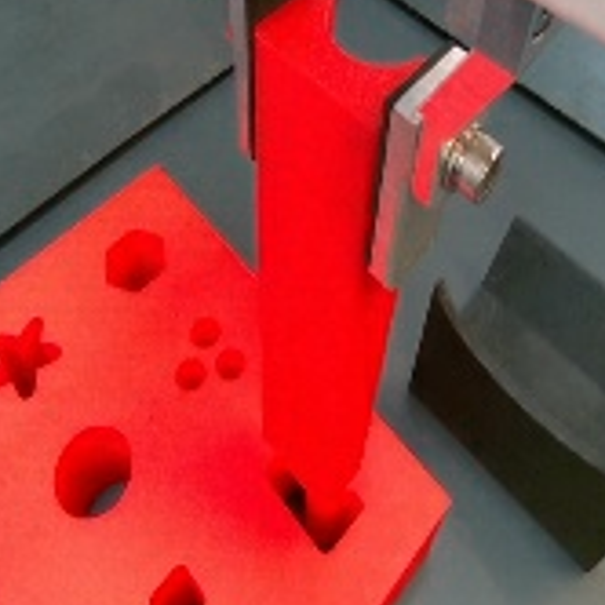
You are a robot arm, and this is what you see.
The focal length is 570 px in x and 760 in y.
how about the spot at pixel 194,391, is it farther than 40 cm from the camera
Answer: No.
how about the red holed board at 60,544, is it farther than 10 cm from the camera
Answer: Yes.
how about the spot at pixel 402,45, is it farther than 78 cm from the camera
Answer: No.
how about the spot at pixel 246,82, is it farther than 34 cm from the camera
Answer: No.
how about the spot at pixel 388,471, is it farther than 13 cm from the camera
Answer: Yes.
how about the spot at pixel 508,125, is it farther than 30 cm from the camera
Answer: Yes.
